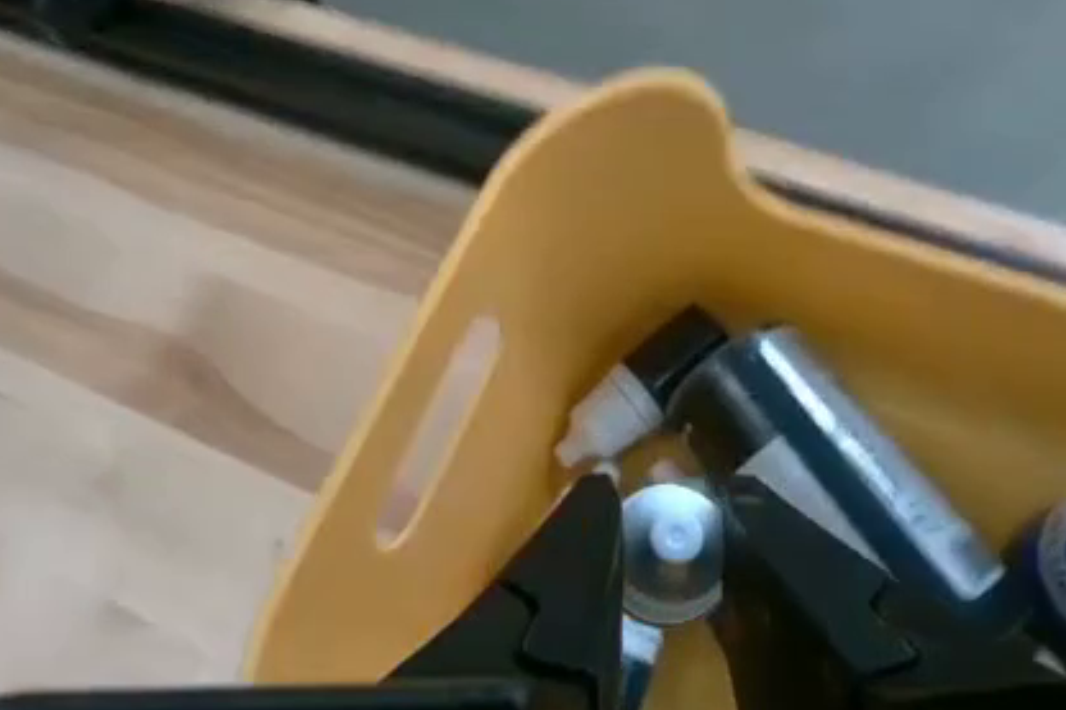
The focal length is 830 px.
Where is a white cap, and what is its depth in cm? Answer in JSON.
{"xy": [613, 416], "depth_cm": 18.9}
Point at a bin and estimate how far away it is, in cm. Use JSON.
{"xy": [1023, 378], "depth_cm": 17.4}
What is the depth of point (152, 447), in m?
0.217
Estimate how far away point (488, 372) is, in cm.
15.5
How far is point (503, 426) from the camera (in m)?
0.166
